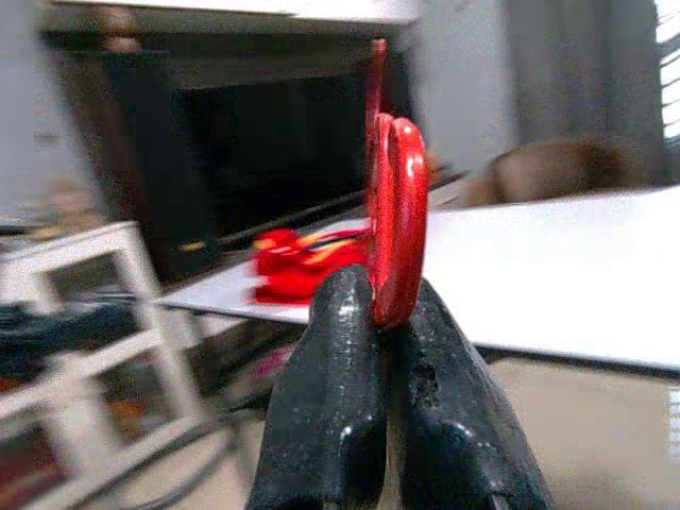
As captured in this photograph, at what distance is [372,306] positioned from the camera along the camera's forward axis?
75 millimetres

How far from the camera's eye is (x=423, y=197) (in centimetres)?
6.1

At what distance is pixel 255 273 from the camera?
85.3 cm

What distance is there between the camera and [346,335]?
0.216 feet

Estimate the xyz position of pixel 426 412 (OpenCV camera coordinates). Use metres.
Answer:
(0.012, 0.022, 0.058)

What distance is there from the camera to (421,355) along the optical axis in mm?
64

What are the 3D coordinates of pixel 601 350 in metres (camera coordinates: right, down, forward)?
(0.258, 0.099, 0.422)

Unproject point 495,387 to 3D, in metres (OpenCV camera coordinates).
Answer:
(0.023, 0.020, 0.063)

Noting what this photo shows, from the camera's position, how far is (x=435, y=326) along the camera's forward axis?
0.225ft

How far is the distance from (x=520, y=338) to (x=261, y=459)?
0.476 metres

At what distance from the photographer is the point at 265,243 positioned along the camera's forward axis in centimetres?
84.6

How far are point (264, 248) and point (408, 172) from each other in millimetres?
799

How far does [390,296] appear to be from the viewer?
6.7 cm

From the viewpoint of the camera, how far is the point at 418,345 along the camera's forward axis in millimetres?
66
